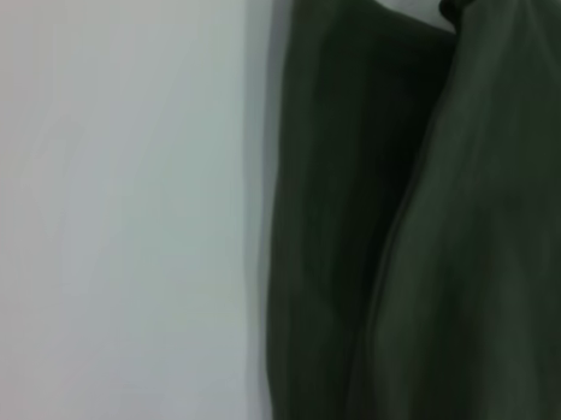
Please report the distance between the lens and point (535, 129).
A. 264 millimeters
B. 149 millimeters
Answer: A. 264 millimeters
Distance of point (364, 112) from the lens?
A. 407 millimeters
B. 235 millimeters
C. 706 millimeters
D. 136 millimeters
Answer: B. 235 millimeters
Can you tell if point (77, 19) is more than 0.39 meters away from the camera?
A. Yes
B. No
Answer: B. No
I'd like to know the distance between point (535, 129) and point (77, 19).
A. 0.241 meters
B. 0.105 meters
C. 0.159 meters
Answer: C. 0.159 meters
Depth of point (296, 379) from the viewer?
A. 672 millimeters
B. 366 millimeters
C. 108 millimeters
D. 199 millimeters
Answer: D. 199 millimeters
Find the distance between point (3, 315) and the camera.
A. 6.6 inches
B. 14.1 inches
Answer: A. 6.6 inches
